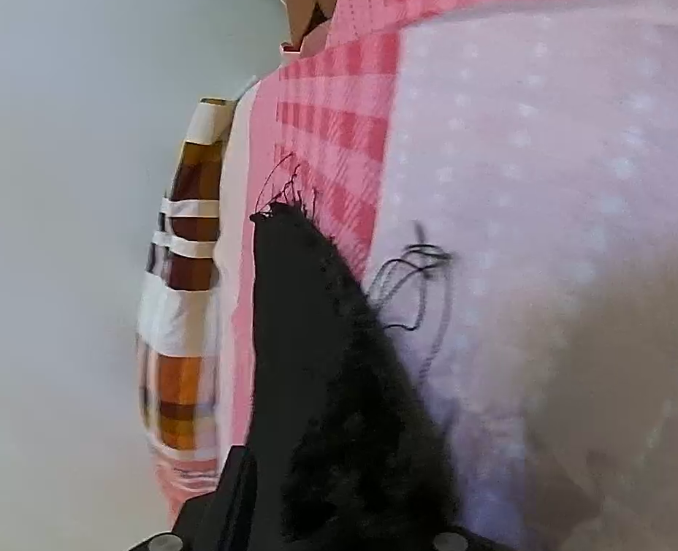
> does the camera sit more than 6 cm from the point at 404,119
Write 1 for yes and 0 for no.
1
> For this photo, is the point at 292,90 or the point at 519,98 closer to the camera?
the point at 519,98
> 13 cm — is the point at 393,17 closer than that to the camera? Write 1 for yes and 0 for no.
0
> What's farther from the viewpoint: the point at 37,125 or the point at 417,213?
the point at 37,125
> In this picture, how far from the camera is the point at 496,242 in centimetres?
8.1 cm
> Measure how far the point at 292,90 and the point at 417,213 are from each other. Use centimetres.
15.5 cm
